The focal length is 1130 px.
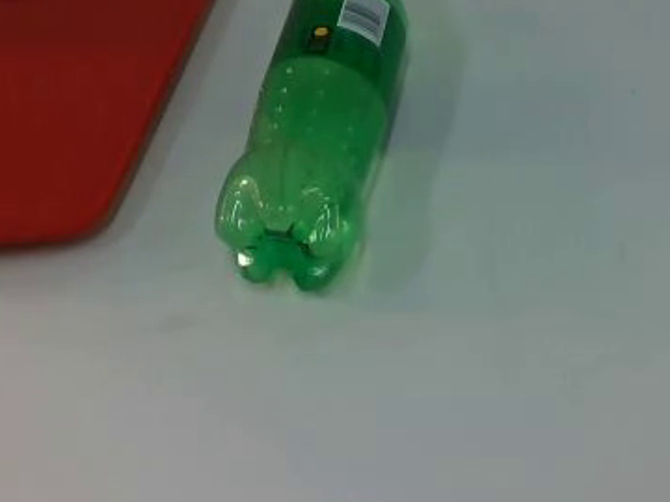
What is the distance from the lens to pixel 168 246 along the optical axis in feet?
1.768

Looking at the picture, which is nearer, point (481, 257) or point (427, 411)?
point (427, 411)

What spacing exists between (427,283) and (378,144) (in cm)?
7.6

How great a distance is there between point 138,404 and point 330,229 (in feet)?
0.355

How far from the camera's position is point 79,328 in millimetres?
512

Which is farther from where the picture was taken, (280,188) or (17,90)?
(17,90)

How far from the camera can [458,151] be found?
563mm

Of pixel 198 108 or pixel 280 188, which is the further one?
pixel 198 108

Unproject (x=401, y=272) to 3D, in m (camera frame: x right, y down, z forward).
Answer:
(0.030, 0.010, 0.514)

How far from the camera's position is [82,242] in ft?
1.792

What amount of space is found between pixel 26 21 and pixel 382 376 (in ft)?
1.058

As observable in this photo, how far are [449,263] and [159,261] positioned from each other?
13.4cm

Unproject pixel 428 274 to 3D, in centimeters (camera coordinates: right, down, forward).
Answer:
(4.2, 1.1, 51.1)

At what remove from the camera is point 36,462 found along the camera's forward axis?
1.532 feet

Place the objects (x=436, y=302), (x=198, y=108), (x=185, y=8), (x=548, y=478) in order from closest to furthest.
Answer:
(x=548, y=478) < (x=436, y=302) < (x=198, y=108) < (x=185, y=8)

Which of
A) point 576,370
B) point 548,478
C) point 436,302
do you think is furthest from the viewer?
point 436,302

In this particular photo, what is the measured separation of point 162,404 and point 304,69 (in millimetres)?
165

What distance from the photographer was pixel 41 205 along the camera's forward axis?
56.2cm

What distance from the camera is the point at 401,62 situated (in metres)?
0.572

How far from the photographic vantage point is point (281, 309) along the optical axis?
50.6 cm

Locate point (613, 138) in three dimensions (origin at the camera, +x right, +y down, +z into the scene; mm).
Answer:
(139, -56, 558)

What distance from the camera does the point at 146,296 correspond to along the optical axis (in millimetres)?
519

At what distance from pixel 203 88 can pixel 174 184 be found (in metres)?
0.072
